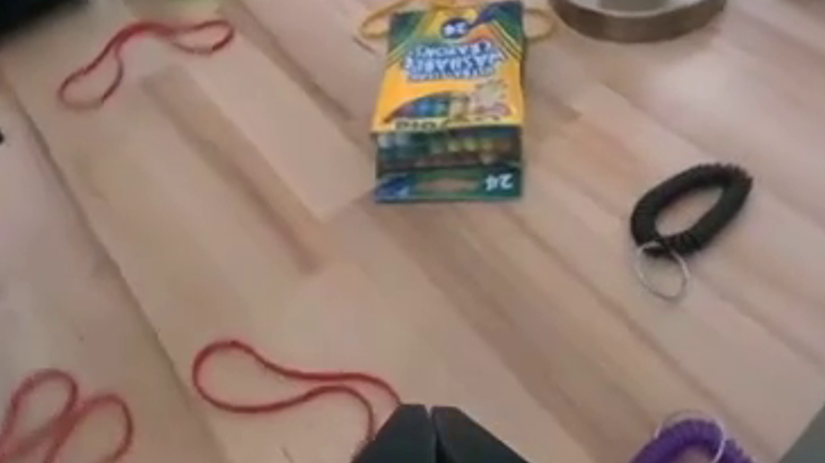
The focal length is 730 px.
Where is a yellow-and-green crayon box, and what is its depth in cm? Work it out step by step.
Pixel: (453, 100)
Endpoints: (378, 100), (523, 100)
Apparent span = 523 − 378 = 145 px
Actual span ≈ 7.0 cm
Distance from the camera = focal length × actual span / apparent span = 730 × 7.0 / 145 = 35.2 cm
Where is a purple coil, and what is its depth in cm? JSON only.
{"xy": [695, 432], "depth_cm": 26.1}
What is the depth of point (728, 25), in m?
0.384
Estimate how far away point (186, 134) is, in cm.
41.2
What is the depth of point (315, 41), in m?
0.440
